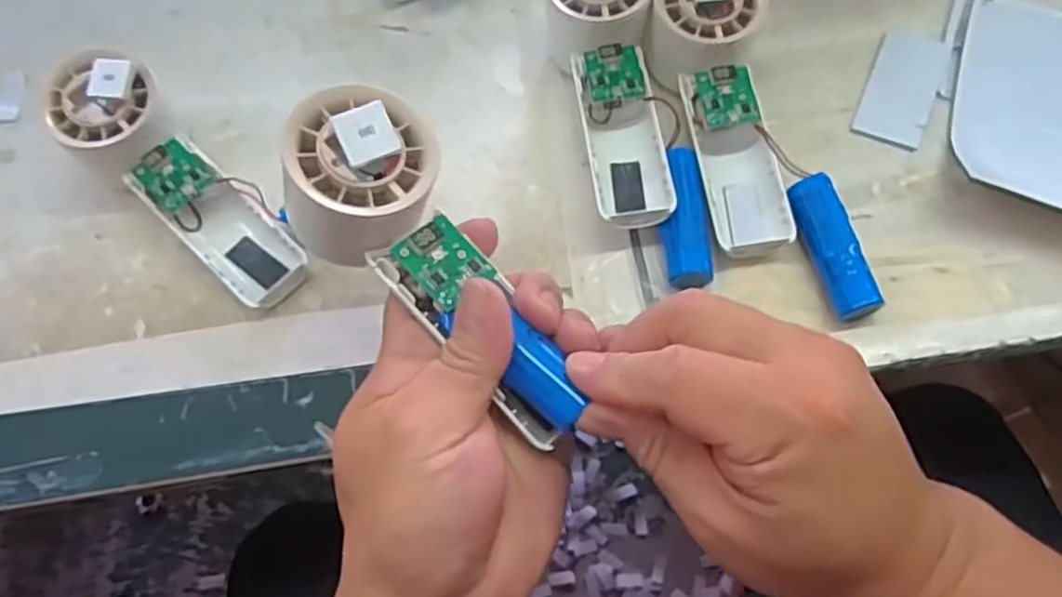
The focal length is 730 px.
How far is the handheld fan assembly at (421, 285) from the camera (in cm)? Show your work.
Edge pixels: (331, 88), (546, 452)
Physical size ≈ 16.2 cm
Size in pixels = sqrt((546 - 331)^2 + (452 - 88)^2) = 423 px
Depth = focal length * physical size / size in pixels = 730 * 16.2 / 423 = 28.0 cm
